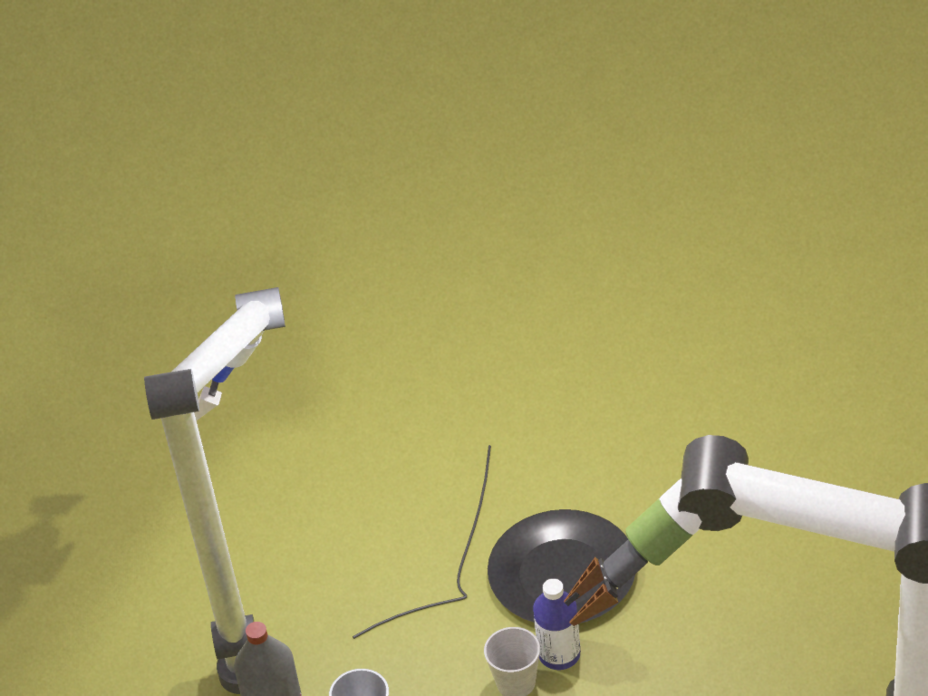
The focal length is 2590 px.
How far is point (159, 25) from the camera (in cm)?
524.1
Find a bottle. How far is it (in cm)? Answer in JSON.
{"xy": [556, 627], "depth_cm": 395.8}
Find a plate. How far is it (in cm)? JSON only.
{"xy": [551, 556], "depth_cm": 418.9}
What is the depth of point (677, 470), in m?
4.298
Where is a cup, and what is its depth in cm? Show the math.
Location: (513, 660)
Edges: (488, 661), (537, 661)
Apparent size = 537 - 488 = 49 px
True size: about 7.7 cm
Distance from the camera = focal length * true size / apparent size = 2590 * 7.7 / 49 = 407.0 cm
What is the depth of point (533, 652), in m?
3.995
